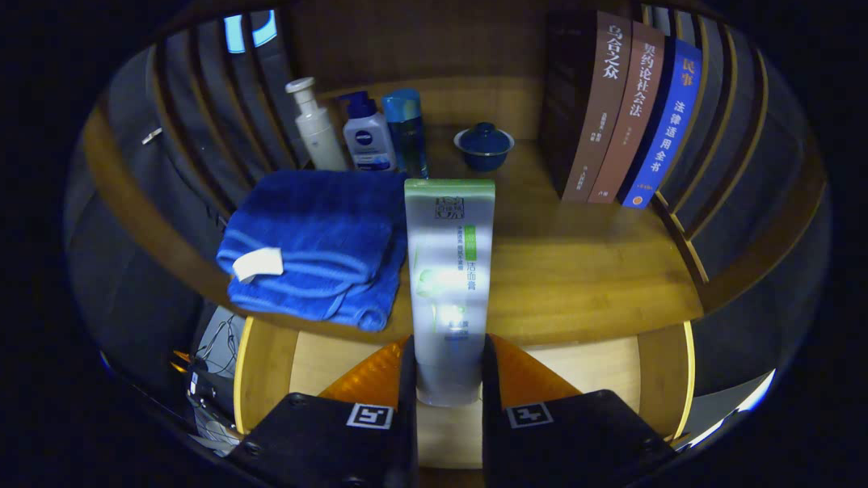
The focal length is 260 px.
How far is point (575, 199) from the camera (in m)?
0.302
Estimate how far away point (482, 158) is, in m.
0.313
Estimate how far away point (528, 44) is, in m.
0.262
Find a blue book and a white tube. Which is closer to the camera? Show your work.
Blue book: at (655, 151), depth ≈ 21.3 cm
White tube: at (450, 205), depth ≈ 10.0 cm
Compare the depths: 10.0 < 21.3
Closer to the camera: white tube
